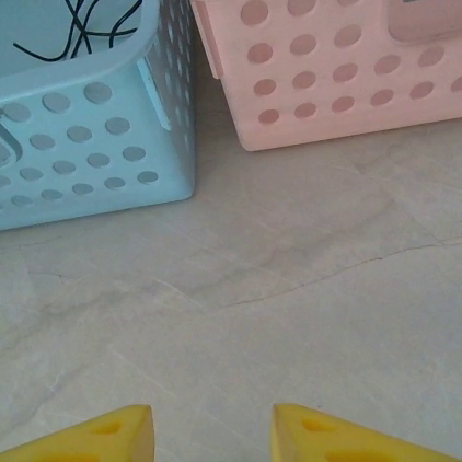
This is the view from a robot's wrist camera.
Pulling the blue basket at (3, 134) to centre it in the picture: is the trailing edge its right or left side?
Left.
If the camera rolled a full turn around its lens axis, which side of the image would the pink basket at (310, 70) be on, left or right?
Right.
